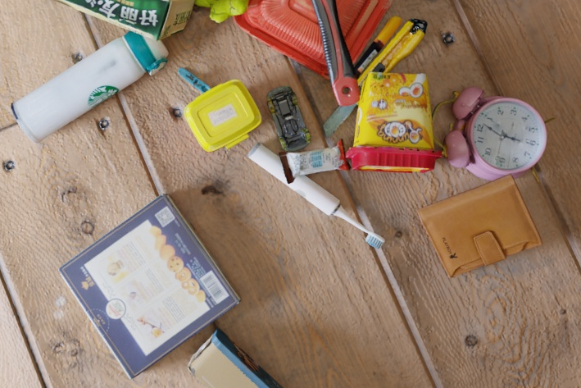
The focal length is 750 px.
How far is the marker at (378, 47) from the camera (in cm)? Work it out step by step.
Opposite edges: (400, 17), (356, 72)
True size across the line of sight ≈ 9.9 cm
Apparent size = √((400 - 356)² + (72 - 17)²) = 70 px
Distance from the camera = focal length × true size / apparent size = 750 × 9.9 / 70 = 106.1 cm
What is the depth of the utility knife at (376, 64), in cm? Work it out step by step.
Opposite edges: (425, 20), (323, 127)
True size across the line of sight ≈ 20.7 cm
Apparent size = √((425 - 323)² + (127 - 20)²) = 148 px
Distance from the camera = focal length × true size / apparent size = 750 × 20.7 / 148 = 104.9 cm
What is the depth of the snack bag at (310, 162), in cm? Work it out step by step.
Opposite edges: (283, 169), (345, 154)
True size across the line of sight ≈ 8.8 cm
Apparent size = √((345 - 283)² + (169 - 154)²) = 64 px
Distance from the camera = focal length × true size / apparent size = 750 × 8.8 / 64 = 103.1 cm
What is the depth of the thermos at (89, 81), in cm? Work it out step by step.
Opposite edges: (19, 126), (160, 41)
True size across the line of sight ≈ 23.0 cm
Apparent size = √((160 - 19)² + (126 - 41)²) = 165 px
Distance from the camera = focal length × true size / apparent size = 750 × 23.0 / 165 = 104.5 cm
